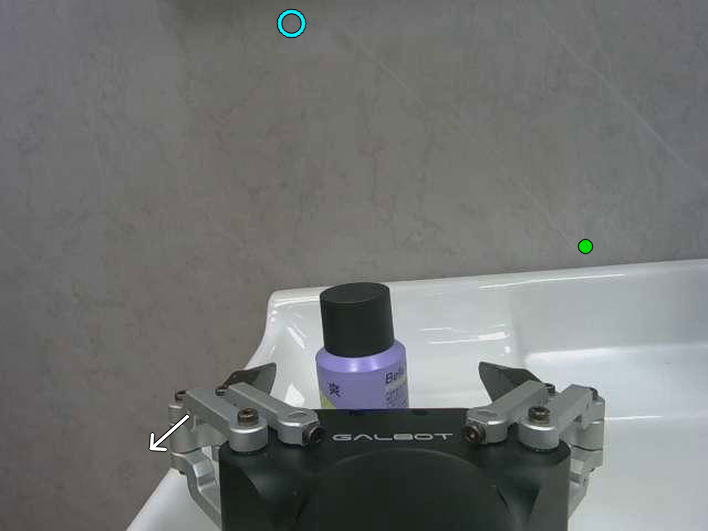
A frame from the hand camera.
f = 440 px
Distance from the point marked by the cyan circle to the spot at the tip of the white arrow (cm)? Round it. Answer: Approx. 46 centimeters
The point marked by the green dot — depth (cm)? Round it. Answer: Approx. 39 centimeters
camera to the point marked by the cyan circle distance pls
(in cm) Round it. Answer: Approx. 36 centimeters
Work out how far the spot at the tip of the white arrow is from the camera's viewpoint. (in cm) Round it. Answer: Approx. 49 centimeters
